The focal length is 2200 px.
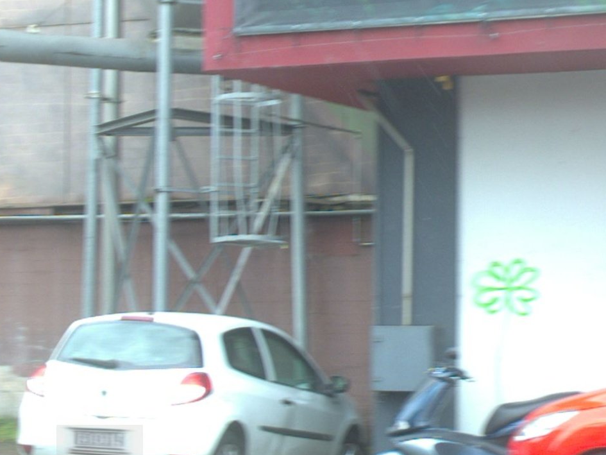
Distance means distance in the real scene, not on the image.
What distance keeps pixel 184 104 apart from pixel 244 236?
16.2 ft

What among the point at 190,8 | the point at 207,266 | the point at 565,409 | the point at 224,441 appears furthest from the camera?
the point at 207,266

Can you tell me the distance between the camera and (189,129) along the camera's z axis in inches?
893

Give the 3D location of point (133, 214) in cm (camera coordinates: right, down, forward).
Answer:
(-196, -15, 2534)

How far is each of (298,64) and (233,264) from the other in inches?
384

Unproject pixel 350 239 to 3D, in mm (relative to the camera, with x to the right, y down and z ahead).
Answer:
(544, 139, 25368)

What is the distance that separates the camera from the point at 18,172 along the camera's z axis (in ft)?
91.0

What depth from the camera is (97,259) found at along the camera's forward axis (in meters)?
27.0

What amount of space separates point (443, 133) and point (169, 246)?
389 inches

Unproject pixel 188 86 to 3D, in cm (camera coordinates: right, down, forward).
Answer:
(-119, -145, 2281)

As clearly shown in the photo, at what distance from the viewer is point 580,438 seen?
14.2 m

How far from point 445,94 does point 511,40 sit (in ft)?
4.55

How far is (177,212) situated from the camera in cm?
2258

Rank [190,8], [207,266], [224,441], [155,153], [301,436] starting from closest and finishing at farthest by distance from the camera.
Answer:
[224,441] → [301,436] → [190,8] → [207,266] → [155,153]

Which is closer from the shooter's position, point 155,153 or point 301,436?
point 301,436

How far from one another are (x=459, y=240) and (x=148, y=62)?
7621mm

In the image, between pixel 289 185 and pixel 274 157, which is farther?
pixel 274 157

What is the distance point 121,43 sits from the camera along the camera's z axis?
23.6 meters

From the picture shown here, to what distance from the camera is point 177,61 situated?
22737 mm

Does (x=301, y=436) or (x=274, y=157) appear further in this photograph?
(x=274, y=157)

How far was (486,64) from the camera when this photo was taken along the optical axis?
1603 centimetres

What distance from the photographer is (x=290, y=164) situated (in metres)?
24.6

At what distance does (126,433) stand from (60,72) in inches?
462
